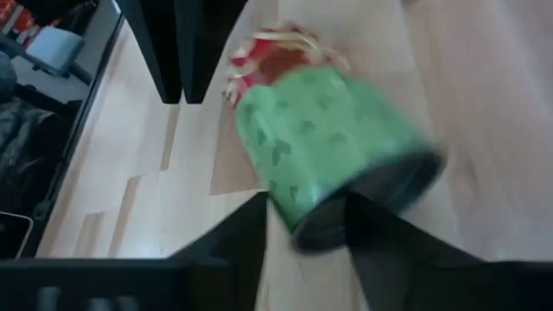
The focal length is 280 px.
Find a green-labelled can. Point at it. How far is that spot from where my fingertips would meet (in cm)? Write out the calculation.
Where the fingertips would meet: at (306, 203), depth: about 10.9 cm
Green-labelled can: at (333, 143), depth: about 9.0 cm
Ahead = object depth - fingertip depth = 9.0 - 10.9 = -1.9 cm
Right of the fingertips: about 0.7 cm
Down from the fingertips: about -2.2 cm
Straight-line distance = sqrt(ahead^2 + right^2 + down^2) = sqrt((-1.9)^2 + 0.7^2 + (-2.2)^2) = 3.0 cm
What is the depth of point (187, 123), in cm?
23.5
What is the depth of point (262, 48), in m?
0.12
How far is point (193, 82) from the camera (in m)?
0.16
